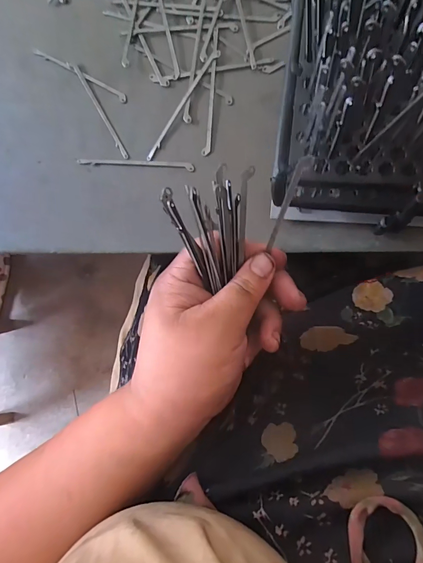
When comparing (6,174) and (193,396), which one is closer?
(193,396)

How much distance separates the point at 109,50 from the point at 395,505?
406 millimetres

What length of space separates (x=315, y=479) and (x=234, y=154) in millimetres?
255

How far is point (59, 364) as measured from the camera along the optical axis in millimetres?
902

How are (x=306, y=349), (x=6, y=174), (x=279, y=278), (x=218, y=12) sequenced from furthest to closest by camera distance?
(x=6, y=174), (x=218, y=12), (x=306, y=349), (x=279, y=278)

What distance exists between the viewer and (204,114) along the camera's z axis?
1.014ft

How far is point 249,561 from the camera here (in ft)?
0.455

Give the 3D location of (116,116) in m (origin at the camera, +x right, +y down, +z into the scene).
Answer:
(-0.089, -0.154, 0.325)

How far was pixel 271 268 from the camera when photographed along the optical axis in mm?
208

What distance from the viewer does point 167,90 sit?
31.6cm

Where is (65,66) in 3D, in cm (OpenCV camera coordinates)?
(-14.0, -20.7, 33.4)

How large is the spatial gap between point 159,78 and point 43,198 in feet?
0.511

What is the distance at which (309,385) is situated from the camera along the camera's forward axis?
23.1cm

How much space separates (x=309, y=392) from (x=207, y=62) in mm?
287

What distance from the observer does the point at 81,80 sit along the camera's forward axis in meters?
0.329

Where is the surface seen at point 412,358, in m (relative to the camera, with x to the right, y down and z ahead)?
(0.140, 0.053, 0.241)

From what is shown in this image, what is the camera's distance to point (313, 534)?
7.08 inches

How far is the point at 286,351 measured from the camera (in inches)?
10.02

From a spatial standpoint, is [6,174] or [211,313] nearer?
[211,313]

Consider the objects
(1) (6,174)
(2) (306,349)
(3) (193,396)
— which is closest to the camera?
(3) (193,396)

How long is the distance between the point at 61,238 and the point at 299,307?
23.2 centimetres

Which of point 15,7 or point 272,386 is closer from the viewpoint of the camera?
point 272,386

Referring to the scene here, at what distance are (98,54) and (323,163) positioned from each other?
0.257 metres
